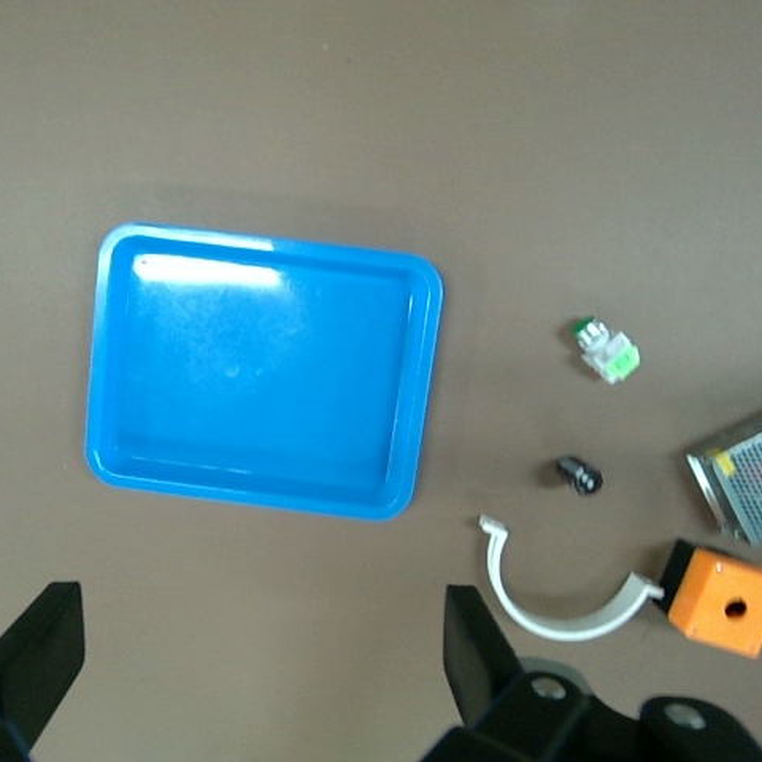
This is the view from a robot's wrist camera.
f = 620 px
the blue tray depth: 62.7 cm.
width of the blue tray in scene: 33.6 cm.
